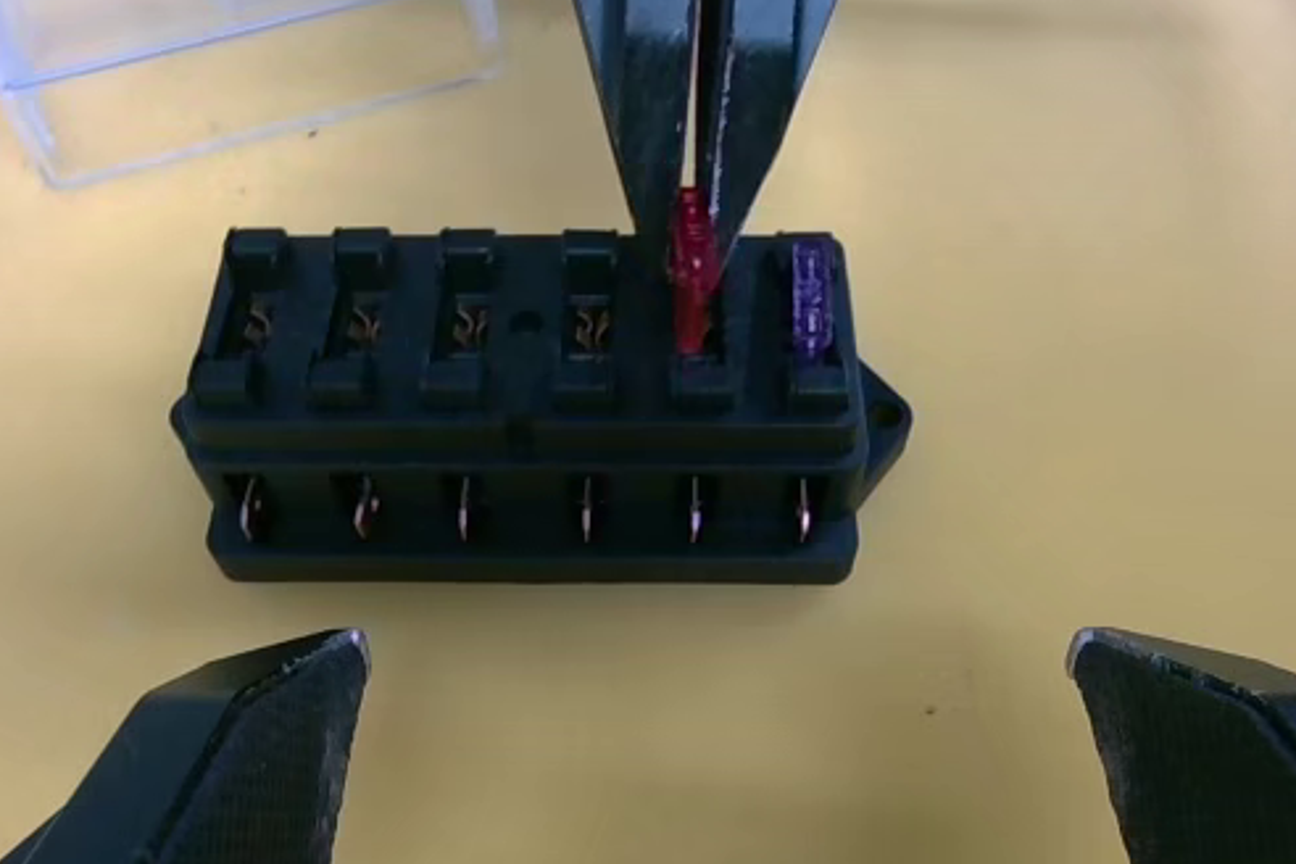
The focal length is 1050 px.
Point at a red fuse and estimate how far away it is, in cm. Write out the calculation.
Position in the image: (696, 270)
Edge pixels: (695, 188), (695, 354)
Apparent size = 354 - 188 = 166 px
Real size: about 1.9 cm
Depth = focal length * real size / apparent size = 1050 * 1.9 / 166 = 12.0 cm
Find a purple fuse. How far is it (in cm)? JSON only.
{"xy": [815, 322], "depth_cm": 12.5}
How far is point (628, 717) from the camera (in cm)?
13.5
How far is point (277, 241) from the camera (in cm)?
13.6
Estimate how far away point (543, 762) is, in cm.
13.2
